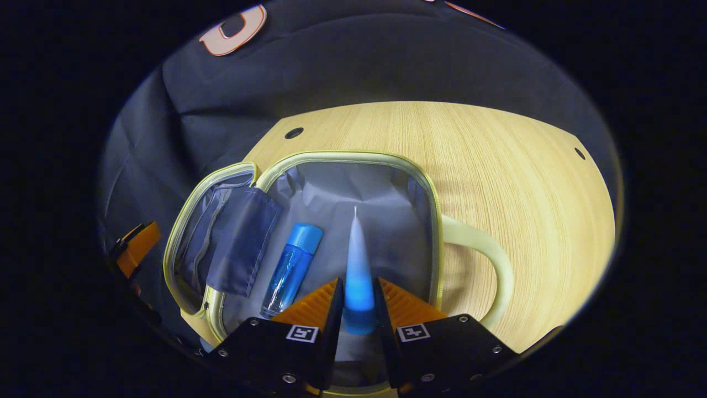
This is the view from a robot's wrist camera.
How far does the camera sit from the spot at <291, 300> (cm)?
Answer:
The depth is 16.6 cm.
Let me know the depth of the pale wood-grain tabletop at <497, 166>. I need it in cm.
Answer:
Looks like 21.6 cm.
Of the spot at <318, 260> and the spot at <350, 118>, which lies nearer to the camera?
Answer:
The spot at <318, 260>, it seems.
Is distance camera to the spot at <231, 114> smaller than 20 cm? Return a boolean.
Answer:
False
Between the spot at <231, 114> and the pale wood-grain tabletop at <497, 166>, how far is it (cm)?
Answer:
About 76.0 cm.
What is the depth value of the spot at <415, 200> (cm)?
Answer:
Somewhere near 19.8 cm.
